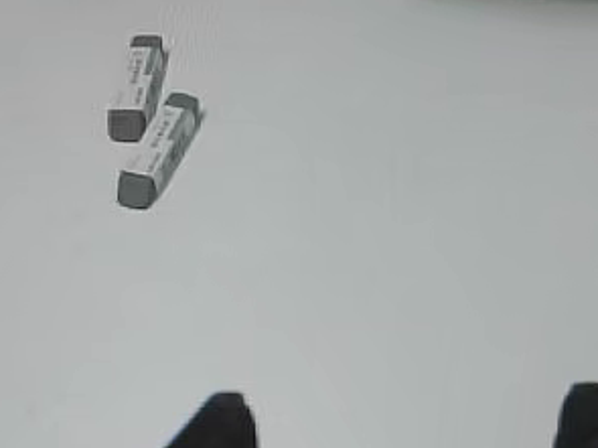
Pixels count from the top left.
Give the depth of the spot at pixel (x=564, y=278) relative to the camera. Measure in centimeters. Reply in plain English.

Measured from the camera, the spot at pixel (x=564, y=278) is 38.6 cm away.

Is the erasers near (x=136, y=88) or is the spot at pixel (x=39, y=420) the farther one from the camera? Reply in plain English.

As for the erasers near (x=136, y=88) and the spot at pixel (x=39, y=420), the farther away is the erasers near (x=136, y=88).

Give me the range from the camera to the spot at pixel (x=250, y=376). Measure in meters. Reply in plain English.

The z-distance from the camera to the spot at pixel (x=250, y=376) is 0.375 m.

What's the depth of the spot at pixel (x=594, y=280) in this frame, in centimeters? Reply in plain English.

The z-distance from the camera to the spot at pixel (x=594, y=280) is 38.4 cm.

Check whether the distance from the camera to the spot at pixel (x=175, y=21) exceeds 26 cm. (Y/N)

Y

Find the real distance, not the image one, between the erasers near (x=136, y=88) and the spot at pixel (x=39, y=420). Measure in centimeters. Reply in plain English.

The segment joining the erasers near (x=136, y=88) and the spot at pixel (x=39, y=420) has a length of 16.3 cm.

